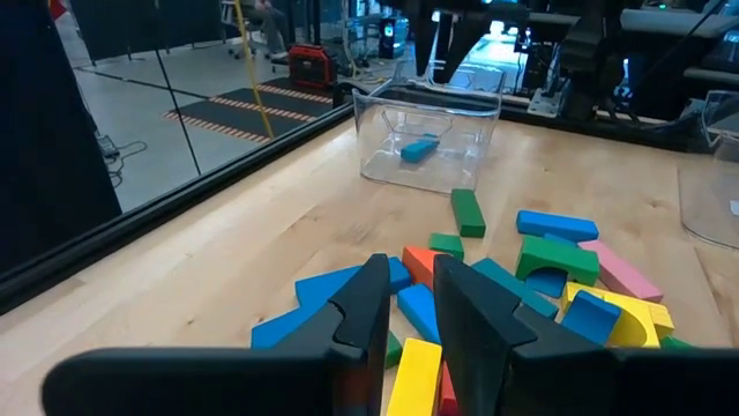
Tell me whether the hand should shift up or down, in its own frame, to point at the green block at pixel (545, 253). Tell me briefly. Move the gripper down.
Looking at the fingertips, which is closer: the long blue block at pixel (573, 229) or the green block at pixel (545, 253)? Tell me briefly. The nearer one: the green block.
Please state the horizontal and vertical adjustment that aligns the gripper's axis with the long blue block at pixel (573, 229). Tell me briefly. Go 18.6 cm to the right and 8.6 cm down.
